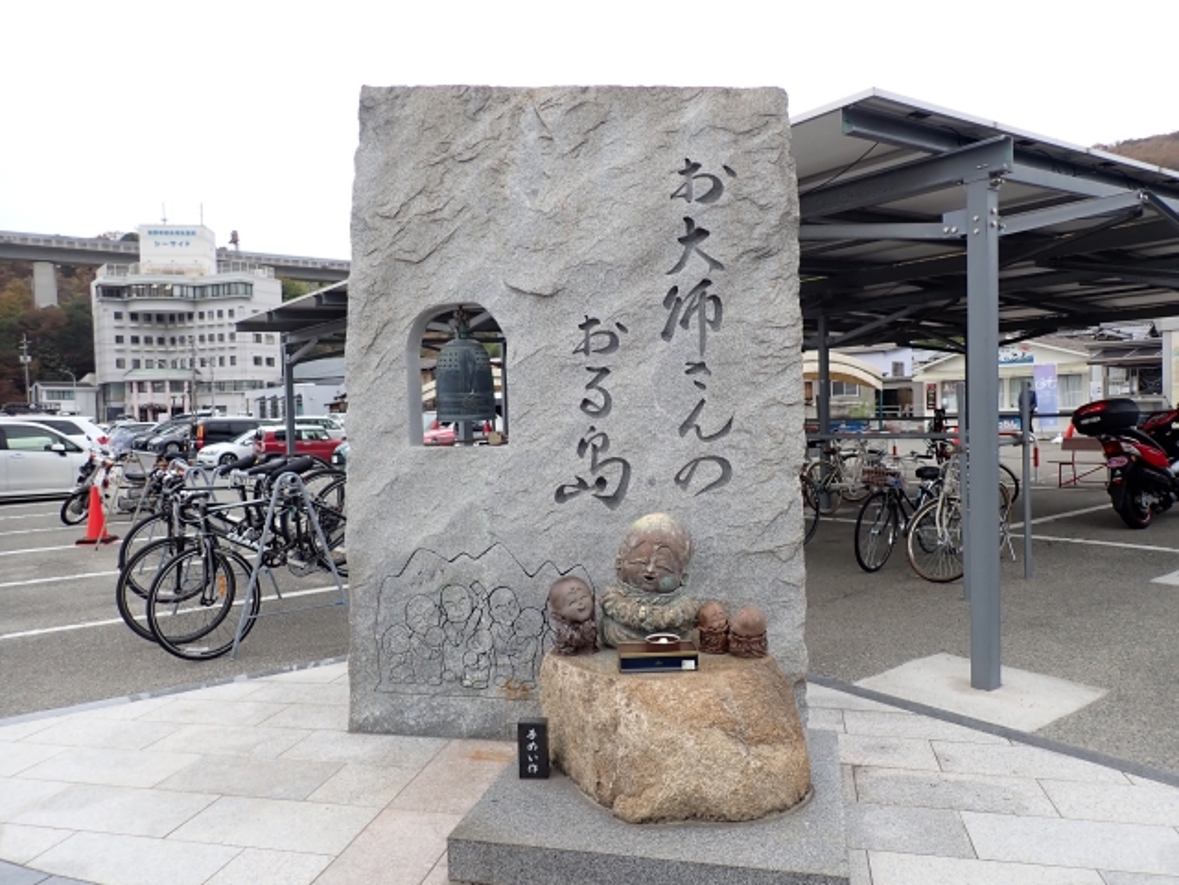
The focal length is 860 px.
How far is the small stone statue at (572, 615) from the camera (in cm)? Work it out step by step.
Opposite edges: (568, 574), (576, 655)
Physical span ≈ 31.8 cm
Apparent span = √((576 − 568)² + (655 − 574)²) = 81 px
Depth = focal length × physical span ÷ apparent span = 860 × 31.8 ÷ 81 = 337.6 cm
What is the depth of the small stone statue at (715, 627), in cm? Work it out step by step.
Opposite edges: (713, 600), (713, 654)
Physical span ≈ 20.5 cm
Apparent span = 654 − 600 = 54 px
Depth = focal length × physical span ÷ apparent span = 860 × 20.5 ÷ 54 = 326.5 cm
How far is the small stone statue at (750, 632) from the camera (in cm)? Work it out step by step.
Opposite edges: (748, 606), (748, 658)
Physical span ≈ 19.6 cm
Apparent span = 658 − 606 = 52 px
Depth = focal length × physical span ÷ apparent span = 860 × 19.6 ÷ 52 = 324.2 cm
